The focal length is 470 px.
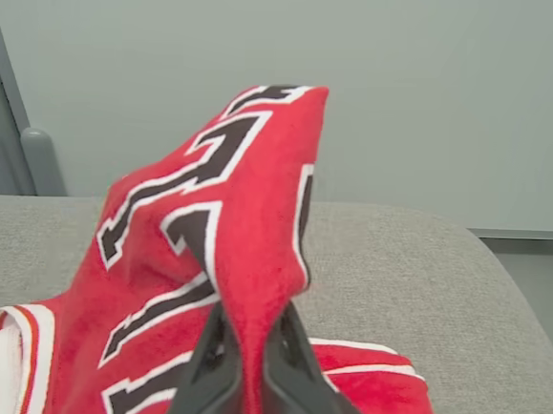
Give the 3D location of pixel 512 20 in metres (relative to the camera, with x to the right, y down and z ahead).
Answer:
(0.287, -0.226, 0.624)

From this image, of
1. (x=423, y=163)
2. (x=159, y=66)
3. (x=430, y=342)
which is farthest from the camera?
(x=423, y=163)

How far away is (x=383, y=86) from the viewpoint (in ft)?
2.12

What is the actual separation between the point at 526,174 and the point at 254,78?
46.2cm

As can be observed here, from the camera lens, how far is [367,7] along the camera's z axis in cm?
58.8

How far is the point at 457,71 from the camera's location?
65.2cm

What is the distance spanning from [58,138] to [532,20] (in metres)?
0.62

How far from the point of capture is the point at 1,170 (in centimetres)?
62.2

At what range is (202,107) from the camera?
62.2cm

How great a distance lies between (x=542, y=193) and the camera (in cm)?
80.1

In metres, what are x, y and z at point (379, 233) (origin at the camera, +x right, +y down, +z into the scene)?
(0.088, 0.024, 0.413)

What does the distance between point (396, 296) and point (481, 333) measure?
0.06 m

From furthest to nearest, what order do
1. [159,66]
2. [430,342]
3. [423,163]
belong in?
[423,163]
[159,66]
[430,342]

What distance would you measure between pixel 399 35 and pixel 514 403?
46.6 centimetres

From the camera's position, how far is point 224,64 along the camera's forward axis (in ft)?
1.96

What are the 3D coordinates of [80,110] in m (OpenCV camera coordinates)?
(-0.249, -0.122, 0.599)

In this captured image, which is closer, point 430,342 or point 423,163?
point 430,342

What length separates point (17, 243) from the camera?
34.4cm

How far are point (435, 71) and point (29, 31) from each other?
49.6 centimetres

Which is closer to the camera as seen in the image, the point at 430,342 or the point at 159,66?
the point at 430,342

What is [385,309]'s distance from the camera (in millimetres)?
333

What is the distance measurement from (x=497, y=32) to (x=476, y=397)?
0.51m
